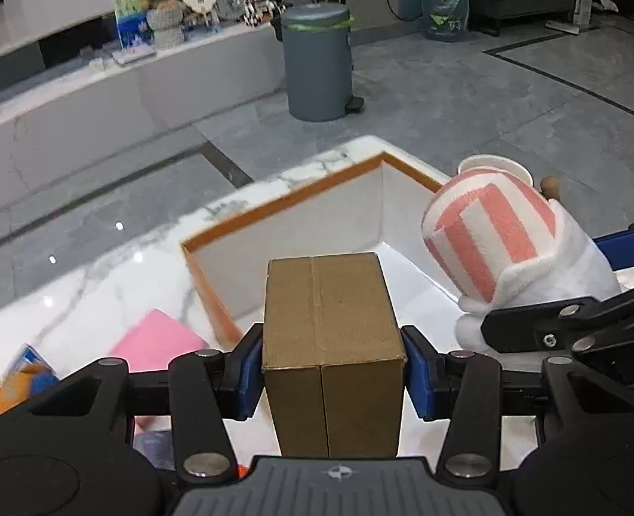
Can you see the tabletop? -> yes
Could you estimate how far the spot at pixel (621, 321) is from the camera? -> 99 millimetres
Find out if the cardboard box is farther than 90 millimetres from the camera -> yes
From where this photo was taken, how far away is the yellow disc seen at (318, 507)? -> no yellow disc visible
